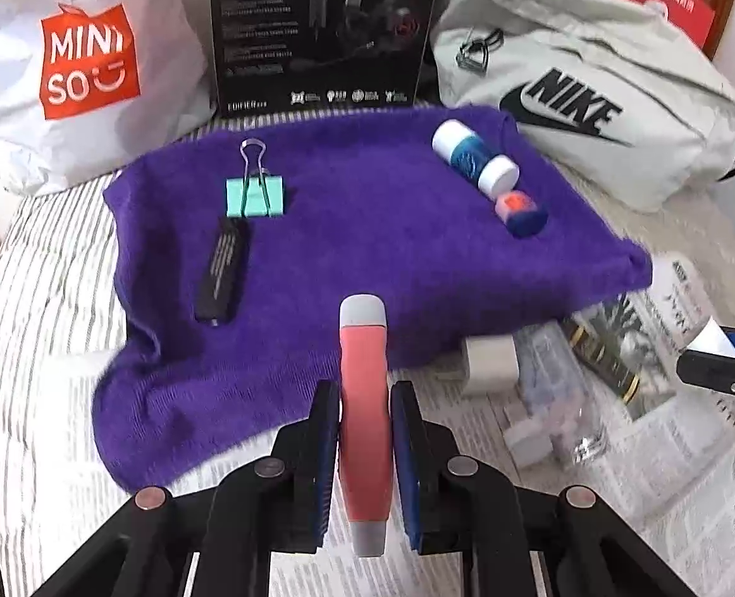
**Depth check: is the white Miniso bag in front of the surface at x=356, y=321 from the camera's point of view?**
no

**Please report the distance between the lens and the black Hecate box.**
27.8cm, roughly.

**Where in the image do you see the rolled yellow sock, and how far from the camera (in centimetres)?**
I can't find the rolled yellow sock in this picture.

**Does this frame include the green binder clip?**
yes

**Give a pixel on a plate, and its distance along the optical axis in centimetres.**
I'd need a view that shows the plate, and this one doesn't.

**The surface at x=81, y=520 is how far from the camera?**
Estimated at 13.9cm.

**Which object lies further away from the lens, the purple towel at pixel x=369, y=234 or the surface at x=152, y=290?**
I think the purple towel at pixel x=369, y=234.

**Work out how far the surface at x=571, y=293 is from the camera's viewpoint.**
Approximately 22.4cm.

